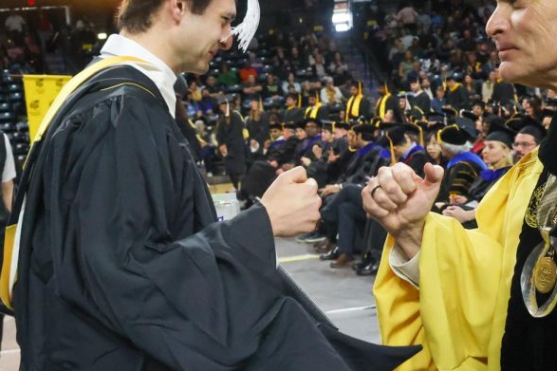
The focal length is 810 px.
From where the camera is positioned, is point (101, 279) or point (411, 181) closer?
point (101, 279)

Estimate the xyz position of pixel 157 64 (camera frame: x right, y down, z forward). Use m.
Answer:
(-0.23, -0.23, 1.56)

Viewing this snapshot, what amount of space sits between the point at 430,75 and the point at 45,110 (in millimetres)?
12637

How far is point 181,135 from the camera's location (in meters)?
1.51

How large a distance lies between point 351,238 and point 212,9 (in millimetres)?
6475

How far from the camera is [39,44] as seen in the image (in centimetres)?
1861

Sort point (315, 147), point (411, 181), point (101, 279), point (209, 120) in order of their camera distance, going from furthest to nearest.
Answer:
point (209, 120)
point (315, 147)
point (411, 181)
point (101, 279)

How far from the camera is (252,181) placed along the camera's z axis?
116 inches

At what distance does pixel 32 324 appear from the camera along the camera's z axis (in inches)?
57.0

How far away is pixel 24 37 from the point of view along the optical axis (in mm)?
18567

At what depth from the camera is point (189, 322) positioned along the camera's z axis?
125cm

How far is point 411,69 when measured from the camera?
763 inches

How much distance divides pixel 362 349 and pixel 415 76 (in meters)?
17.6

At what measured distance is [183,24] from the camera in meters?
1.59

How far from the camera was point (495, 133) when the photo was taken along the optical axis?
260 inches

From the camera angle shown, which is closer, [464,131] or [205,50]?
[205,50]

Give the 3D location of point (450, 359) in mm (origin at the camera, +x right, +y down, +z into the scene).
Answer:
(320, 326, 1534)

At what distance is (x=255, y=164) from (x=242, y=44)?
1.02m

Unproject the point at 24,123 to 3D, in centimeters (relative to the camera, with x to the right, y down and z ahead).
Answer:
(-487, -118, 1511)

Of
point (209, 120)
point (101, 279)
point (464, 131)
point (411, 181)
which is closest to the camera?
point (101, 279)

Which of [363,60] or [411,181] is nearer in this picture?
[411,181]

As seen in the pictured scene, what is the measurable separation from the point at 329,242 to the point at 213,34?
23.7 feet

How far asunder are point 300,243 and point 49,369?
8.29 m
